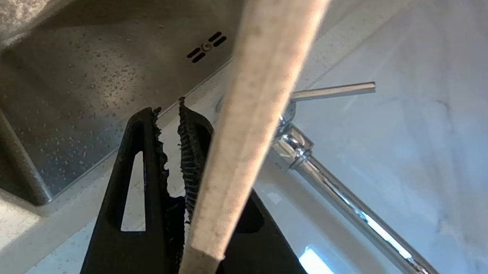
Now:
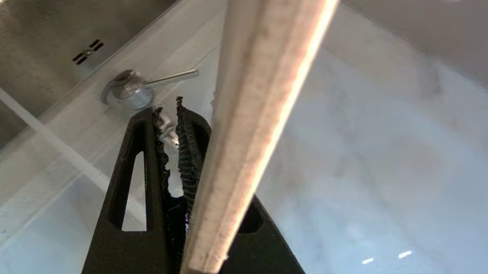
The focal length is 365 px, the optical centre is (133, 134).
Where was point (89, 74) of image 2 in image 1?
[208, 76]
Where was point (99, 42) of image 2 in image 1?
[221, 35]
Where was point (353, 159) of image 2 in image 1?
out of view
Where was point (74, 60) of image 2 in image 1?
[190, 57]
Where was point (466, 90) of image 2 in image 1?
out of view
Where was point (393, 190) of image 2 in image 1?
out of view
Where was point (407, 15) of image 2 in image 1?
out of view
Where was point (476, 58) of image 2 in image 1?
out of view
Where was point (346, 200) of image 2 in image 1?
out of view
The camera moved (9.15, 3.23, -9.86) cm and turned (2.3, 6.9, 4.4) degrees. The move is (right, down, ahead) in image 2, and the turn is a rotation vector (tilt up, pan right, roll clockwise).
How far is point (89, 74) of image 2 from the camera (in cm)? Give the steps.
Match in image 1: (208, 76)
Lens distortion: small
Corrected for the turn = (208, 76) rotated by (-2.3, -6.9, -4.4) degrees = (159, 88)
Disparity in x = 159 - 89 = 70 px
Pixels from centre = 159 - 133 = 26 px
Depth = (focal length · move right - pixels from centre · move ahead) / disparity = (365 · 9.15 - 26 · (-9.86)) / 70 = (3339.75 - (-256.36)) / 70 = 3596.11 / 70 = 51.4 cm
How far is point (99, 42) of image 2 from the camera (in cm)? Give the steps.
Match in image 1: (221, 35)
Lens distortion: small
Corrected for the turn = (221, 35) rotated by (-2.3, -6.9, -4.4) degrees = (168, 48)
Disparity in x = 168 - 99 = 69 px
Pixels from centre = 168 - 133 = 35 px
Depth = (focal length · move right - pixels from centre · move ahead) / disparity = (365 · 9.15 - 35 · (-9.86)) / 69 = (3339.75 - (-345.1)) / 69 = 3684.85 / 69 = 53.4 cm
